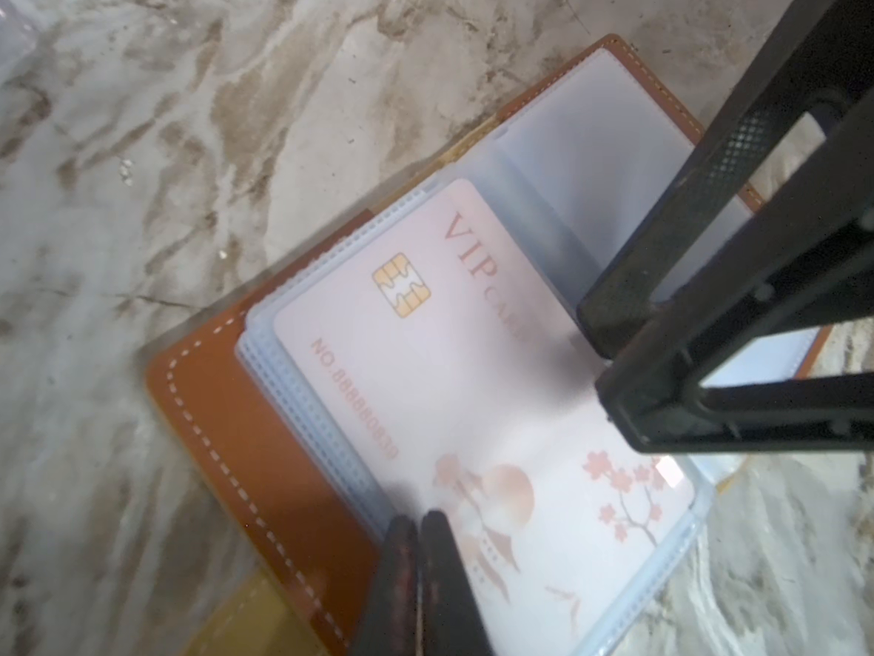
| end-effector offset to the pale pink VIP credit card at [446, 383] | Right: 1cm, up: 2cm, forward: 2cm |
